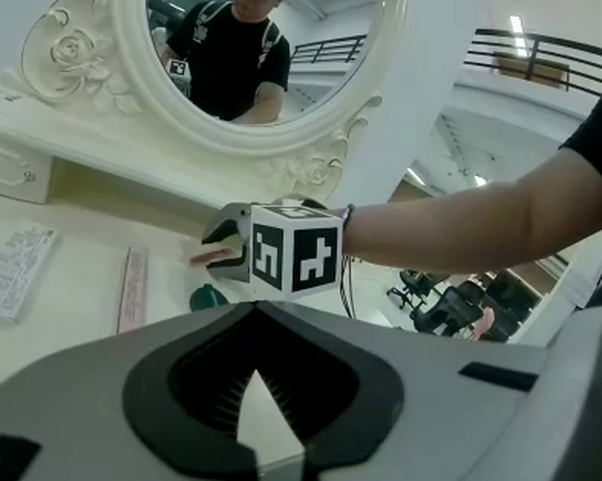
The surface at (366, 334) lies at a distance from the surface at (88, 85) of about 436 millimeters.
The surface at (207, 158) has a depth from the camera of 375 millimeters.
Comparing the surface at (193, 202) and the surface at (88, 85), the smaller distance from the camera belongs to the surface at (88, 85).
Seen from the camera, the surface at (60, 28) lies at a depth of 122 millimeters.
By my estimate, the surface at (374, 225) is 270 millimeters from the camera.
The distance from the camera to the surface at (111, 157) is 216 millimeters.
